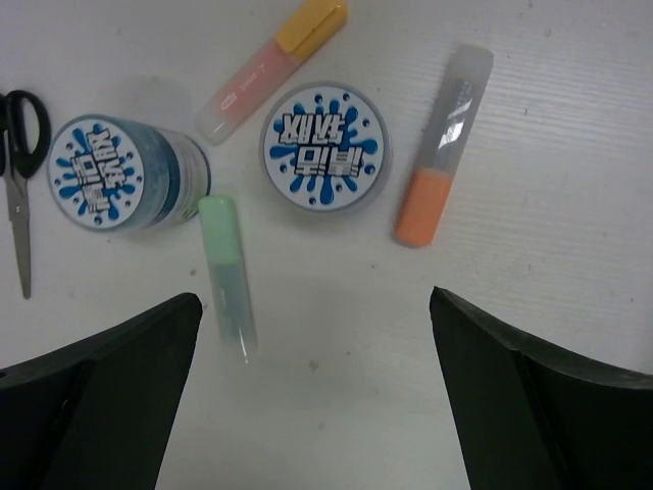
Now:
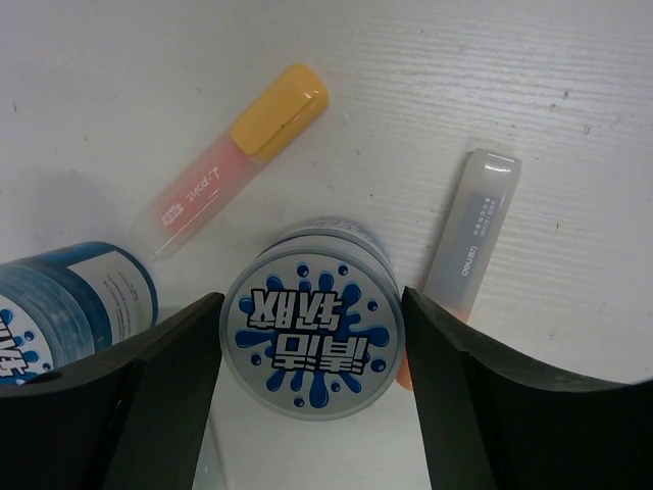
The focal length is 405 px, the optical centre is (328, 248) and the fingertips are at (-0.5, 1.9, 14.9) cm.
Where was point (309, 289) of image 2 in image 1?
[322, 112]
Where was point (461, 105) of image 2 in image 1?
[447, 16]
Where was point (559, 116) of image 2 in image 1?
[525, 23]
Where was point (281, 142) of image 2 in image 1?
[311, 44]
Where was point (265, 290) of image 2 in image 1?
[292, 114]
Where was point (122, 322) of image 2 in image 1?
[188, 177]
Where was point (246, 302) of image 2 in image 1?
[278, 124]
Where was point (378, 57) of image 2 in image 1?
out of view
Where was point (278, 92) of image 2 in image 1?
[310, 6]
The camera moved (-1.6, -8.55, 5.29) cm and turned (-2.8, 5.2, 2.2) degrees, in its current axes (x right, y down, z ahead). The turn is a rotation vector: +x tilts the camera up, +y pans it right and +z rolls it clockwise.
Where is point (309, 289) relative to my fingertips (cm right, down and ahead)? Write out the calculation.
Match in image 1: (322, 112)
Lens distortion: small
Without the rotation = (322, 112) rotated by (2.8, -5.2, -2.2) degrees = (279, 90)
Disparity in y = 90 - 289 = -199 px
Pixels from centre = 90 - 248 = -158 px
Depth = (focal length × move down - pixels from centre × move ahead) / disparity = (405 × (-8.55) - (-158) × 5.29) / (-199) = (-3462.75 - (-835.82)) / (-199) = -2626.93 / (-199) = 13.2 cm
Right of the camera = (x - centre x) × depth / focal length = (309 - 328) × 13.2 / 405 = -0.6 cm
Down from the camera = (y - centre y) × depth / focal length = (289 - 248) × 13.2 / 405 = 1.3 cm
Offset = (right, down, depth) - fingertips = (-0.6, 1.3, 13.2) - (-0.5, 1.9, 14.9) = (-0.1, -0.6, -1.7) cm
Between the fingers? maybe
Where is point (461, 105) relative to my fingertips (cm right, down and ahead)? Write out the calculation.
Match in image 1: (447, 16)
Lens distortion: small
Without the rotation = (447, 16) rotated by (2.8, -5.2, -2.2) degrees = (402, -9)
Disparity in y = -9 - 105 = -114 px
Pixels from centre = -9 - 248 = -257 px
Depth = (focal length × move down - pixels from centre × move ahead) / disparity = (405 × (-8.55) - (-257) × 5.29) / (-114) = (-3462.75 - (-1359.53)) / (-114) = -2103.22 / (-114) = 18.4 cm
Right of the camera = (x - centre x) × depth / focal length = (461 - 328) × 18.4 / 405 = 6.0 cm
Down from the camera = (y - centre y) × depth / focal length = (105 - 248) × 18.4 / 405 = -6.5 cm
Offset = (right, down, depth) - fingertips = (6.0, -6.5, 18.4) - (-0.5, 1.9, 14.9) = (6.5, -8.4, 3.5) cm
Between the fingers? no
